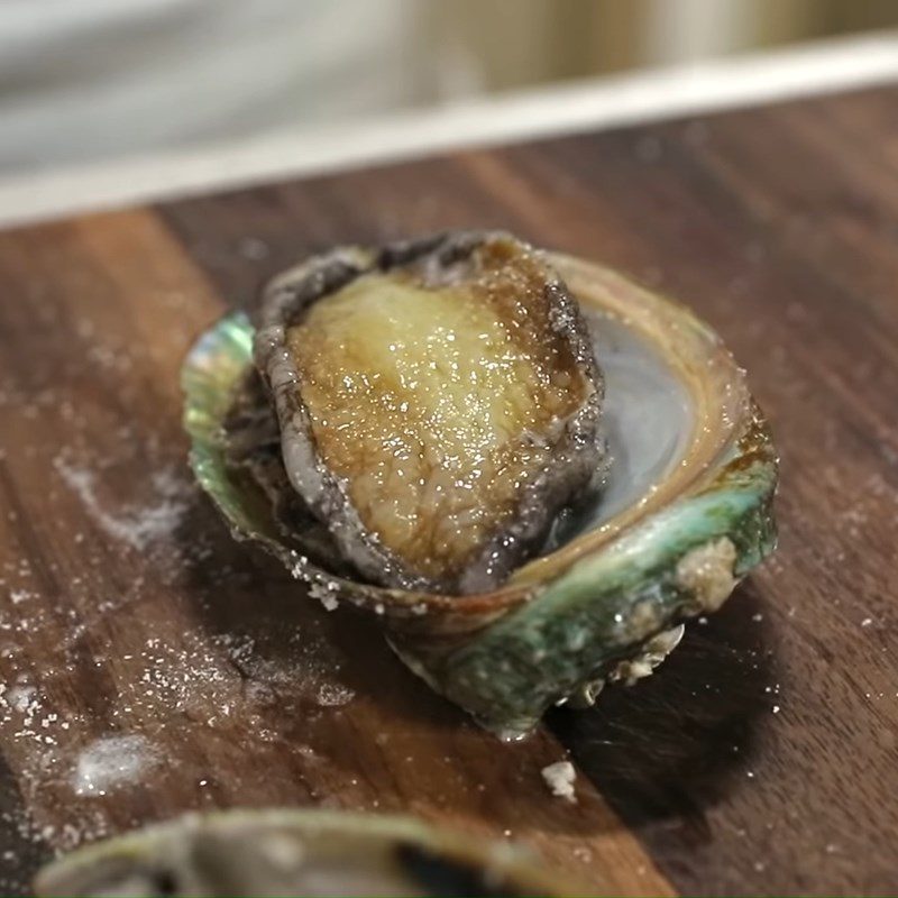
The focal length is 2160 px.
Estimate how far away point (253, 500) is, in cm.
33.6
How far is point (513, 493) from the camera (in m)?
0.32
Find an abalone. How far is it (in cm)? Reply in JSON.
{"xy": [587, 543], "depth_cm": 30.4}
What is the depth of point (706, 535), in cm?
30.2
